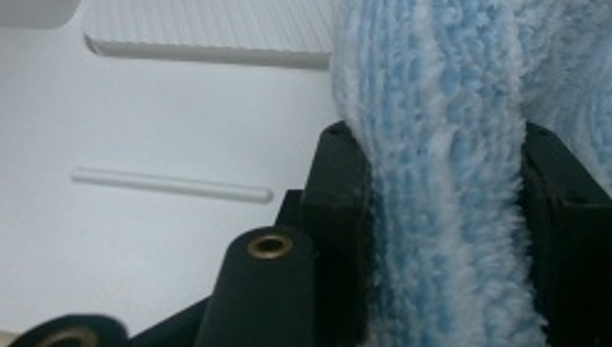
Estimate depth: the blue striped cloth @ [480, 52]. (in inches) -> Its depth is about 3 inches.
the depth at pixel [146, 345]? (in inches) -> That's 3 inches.
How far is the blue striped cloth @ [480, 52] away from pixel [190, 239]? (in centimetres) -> It comes to 9 centimetres.
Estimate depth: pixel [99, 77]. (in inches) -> I'd say 7 inches.
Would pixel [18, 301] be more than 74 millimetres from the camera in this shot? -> yes
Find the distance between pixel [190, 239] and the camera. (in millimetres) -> Looks like 146 millimetres.
